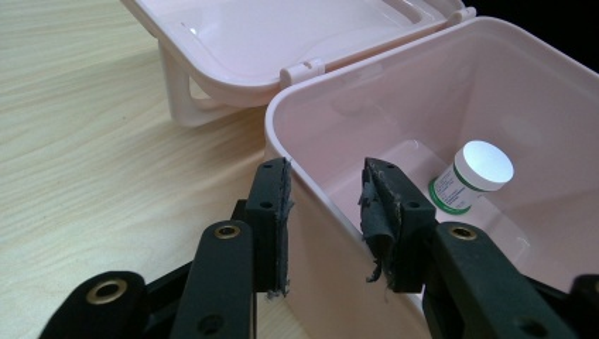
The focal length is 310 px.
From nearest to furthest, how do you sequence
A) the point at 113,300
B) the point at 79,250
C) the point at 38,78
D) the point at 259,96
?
the point at 113,300 < the point at 259,96 < the point at 79,250 < the point at 38,78

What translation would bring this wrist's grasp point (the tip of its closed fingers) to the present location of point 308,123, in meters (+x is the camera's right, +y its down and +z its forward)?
(-0.005, -0.030, 0.035)

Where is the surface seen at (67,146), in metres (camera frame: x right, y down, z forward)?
(-0.179, -0.018, 0.234)

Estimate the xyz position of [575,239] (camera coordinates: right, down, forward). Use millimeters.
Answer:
(211, 53, 233)

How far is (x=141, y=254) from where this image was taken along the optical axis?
19.9cm

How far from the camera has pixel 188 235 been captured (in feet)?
0.696

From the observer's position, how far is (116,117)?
259 mm

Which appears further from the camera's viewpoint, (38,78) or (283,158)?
(38,78)

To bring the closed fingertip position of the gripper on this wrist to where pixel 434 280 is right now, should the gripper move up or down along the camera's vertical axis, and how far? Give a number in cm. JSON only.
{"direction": "down", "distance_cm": 1.8}

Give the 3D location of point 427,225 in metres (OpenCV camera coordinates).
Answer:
(0.030, 0.013, 0.072)

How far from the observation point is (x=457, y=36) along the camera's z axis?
20.6 centimetres

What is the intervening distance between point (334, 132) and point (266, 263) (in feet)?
0.380

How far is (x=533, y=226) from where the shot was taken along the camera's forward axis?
0.848 feet

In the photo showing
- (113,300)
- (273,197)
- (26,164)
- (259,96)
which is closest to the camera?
(113,300)

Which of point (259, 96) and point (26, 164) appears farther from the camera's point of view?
point (26, 164)

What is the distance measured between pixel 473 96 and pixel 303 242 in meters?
0.216

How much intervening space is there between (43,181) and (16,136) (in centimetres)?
5.1

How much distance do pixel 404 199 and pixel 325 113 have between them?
3.48 inches

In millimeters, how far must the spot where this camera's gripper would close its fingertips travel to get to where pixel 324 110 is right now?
51

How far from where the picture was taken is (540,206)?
24.8cm

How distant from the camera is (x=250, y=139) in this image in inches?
10.79

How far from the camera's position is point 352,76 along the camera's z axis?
5.72 inches

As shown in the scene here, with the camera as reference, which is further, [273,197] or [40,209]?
[40,209]

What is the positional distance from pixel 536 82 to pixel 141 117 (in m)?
0.307

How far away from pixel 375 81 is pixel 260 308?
0.154 m

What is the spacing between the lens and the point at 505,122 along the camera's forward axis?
241 mm

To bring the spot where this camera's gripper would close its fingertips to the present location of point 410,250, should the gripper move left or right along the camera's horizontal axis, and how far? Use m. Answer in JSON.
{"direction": "right", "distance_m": 0.017}
